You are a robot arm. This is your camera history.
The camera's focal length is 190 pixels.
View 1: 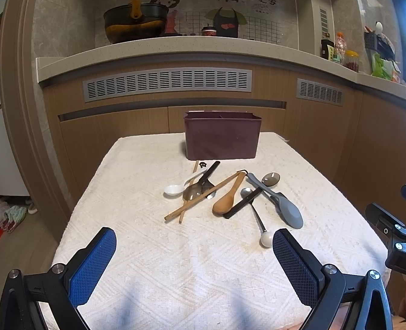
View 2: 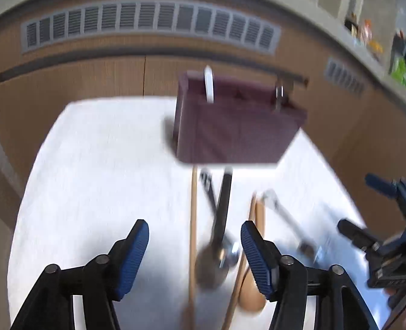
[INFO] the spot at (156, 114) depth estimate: 33.6 cm.
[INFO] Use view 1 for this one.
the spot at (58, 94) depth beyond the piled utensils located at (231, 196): 18.0 cm.
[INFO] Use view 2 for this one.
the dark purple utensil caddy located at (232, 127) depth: 21.8 cm.
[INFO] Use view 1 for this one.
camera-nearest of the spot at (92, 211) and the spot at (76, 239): The spot at (76, 239).
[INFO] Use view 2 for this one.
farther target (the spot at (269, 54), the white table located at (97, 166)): The spot at (269, 54).
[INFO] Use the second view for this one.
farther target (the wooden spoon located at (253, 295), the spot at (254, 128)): The spot at (254, 128).
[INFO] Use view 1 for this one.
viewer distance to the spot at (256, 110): 63.4 cm.
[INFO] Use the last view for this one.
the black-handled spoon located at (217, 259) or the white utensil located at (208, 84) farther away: The white utensil.
